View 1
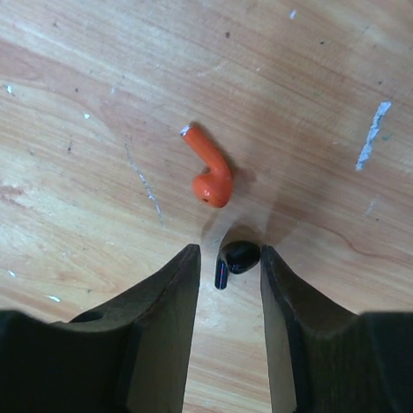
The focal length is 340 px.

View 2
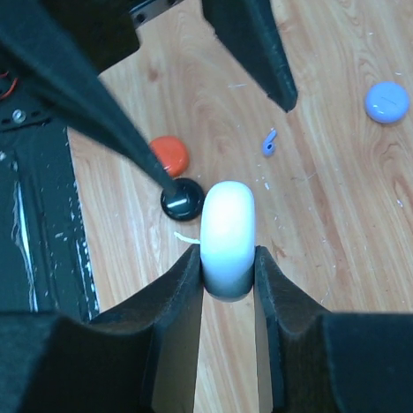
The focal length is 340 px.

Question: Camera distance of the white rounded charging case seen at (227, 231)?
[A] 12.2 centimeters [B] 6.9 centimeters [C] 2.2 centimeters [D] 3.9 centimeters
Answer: A

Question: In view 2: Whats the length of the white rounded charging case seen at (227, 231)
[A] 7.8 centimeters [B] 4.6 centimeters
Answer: B

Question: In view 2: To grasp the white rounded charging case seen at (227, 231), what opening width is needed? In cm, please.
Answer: 2.0 centimeters

